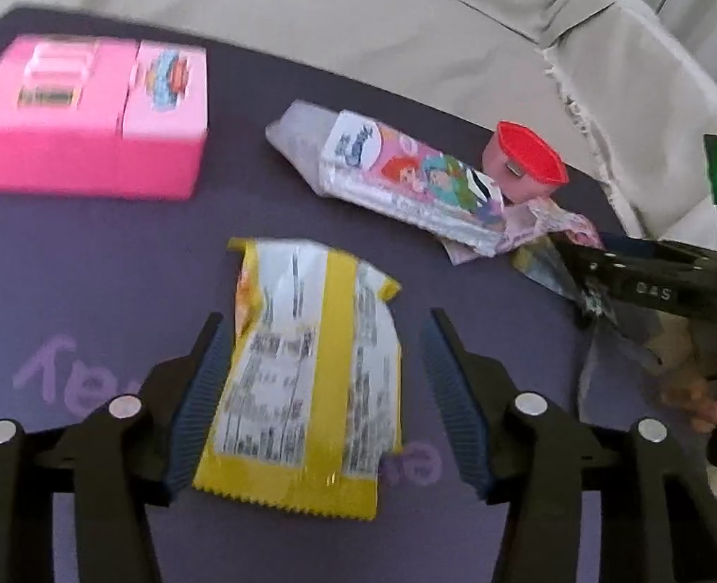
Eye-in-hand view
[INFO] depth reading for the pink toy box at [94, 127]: 141mm
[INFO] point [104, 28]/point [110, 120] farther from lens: Point [104, 28]
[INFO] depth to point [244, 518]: 134mm
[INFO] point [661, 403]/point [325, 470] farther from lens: Point [661, 403]
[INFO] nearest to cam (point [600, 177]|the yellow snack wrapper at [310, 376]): The yellow snack wrapper at [310, 376]
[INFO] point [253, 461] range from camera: 131mm
